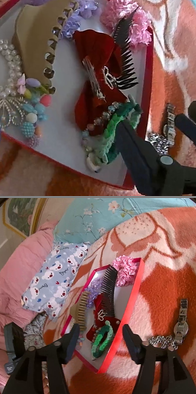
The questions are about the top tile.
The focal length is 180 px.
I'd like to know the distance between the red velvet bow at 96,69 and the pink scrunchie at 140,33.

12.2 cm

Please determine whether the pink scrunchie at 140,33 is closer to the camera than the red velvet bow at 96,69. Reply YES or NO.

NO

Give the depth of the spot at pixel 42,80 relative to the camera.

16.5 cm

Which is the far one, the spot at pixel 96,60 or the spot at pixel 143,0?

The spot at pixel 143,0

